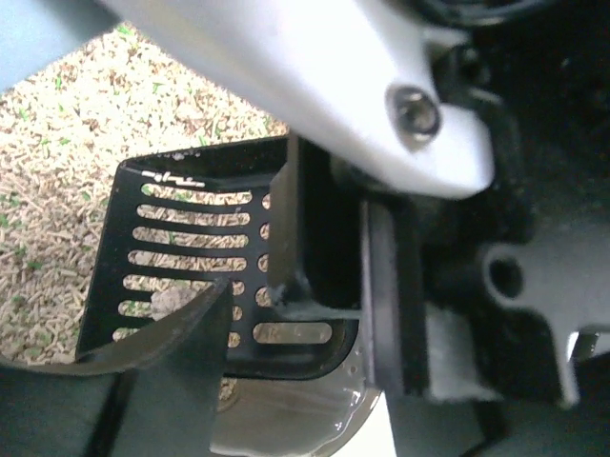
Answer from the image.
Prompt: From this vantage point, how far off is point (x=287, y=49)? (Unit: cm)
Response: 3.0 cm

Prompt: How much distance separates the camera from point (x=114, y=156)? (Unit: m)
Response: 0.223 m

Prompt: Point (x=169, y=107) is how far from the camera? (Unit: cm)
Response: 23.9 cm

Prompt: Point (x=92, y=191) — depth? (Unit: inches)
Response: 8.4 in

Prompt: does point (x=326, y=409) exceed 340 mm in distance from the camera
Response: no

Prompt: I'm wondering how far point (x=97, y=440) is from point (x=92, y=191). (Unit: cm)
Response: 18.7 cm

